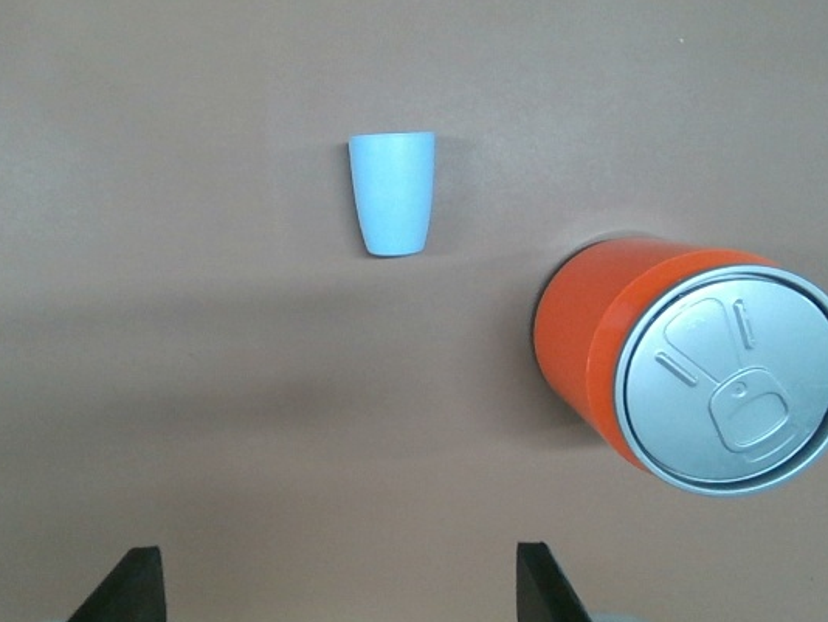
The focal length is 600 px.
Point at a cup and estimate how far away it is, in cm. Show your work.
Pixel: (393, 193)
Edges: (392, 134), (392, 256)
Size in pixels = 256 - 134 = 122 px
Actual size ≈ 10.7 cm
Depth = focal length × actual size / size in pixels = 600 × 10.7 / 122 = 52.6 cm
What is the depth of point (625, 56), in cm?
54.9
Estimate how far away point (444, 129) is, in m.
0.565
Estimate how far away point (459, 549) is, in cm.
65.6
